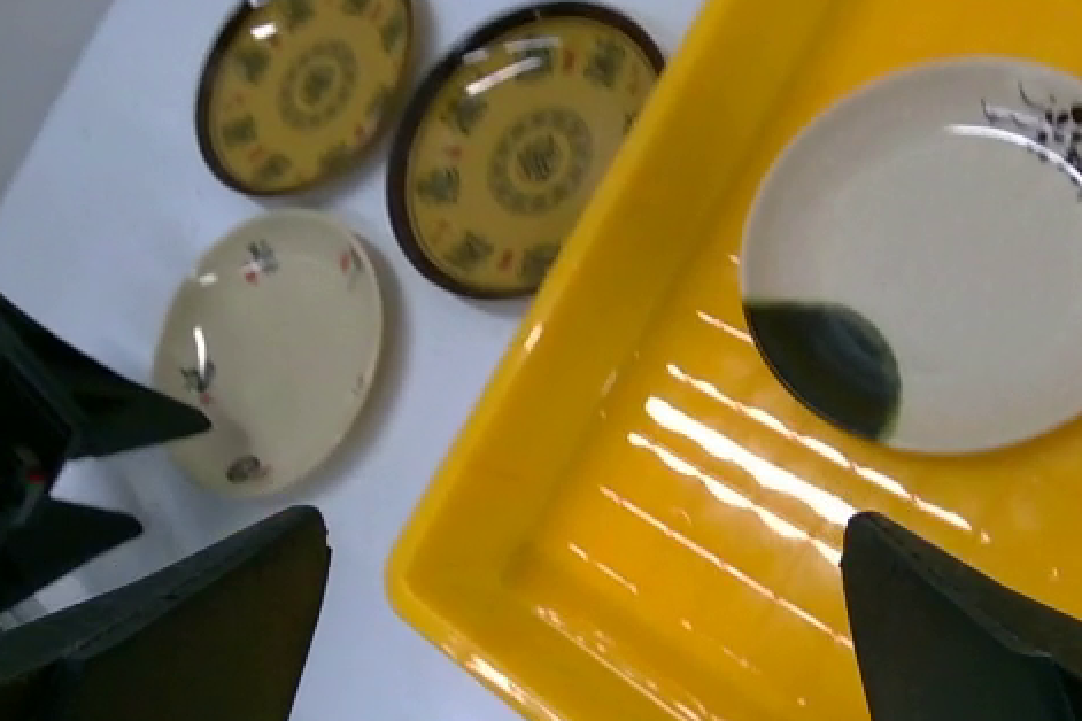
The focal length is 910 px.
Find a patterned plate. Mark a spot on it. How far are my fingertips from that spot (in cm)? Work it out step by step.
Where the fingertips would meet: pixel (579, 529), depth ~ 14.9 cm
Patterned plate: pixel (515, 127), depth ~ 43.9 cm
Forward = object depth - fingertip depth = 43.9 - 14.9 = 29.0 cm
Right of the fingertips ~ -4.3 cm
Down from the fingertips ~ -15.9 cm
Distance = sqrt(forward**2 + right**2 + down**2) = sqrt(29.0**2 + (-4.3)**2 + (-15.9)**2) = 33.4 cm
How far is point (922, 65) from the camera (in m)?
0.344
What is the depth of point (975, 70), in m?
0.336
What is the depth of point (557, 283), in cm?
34.2
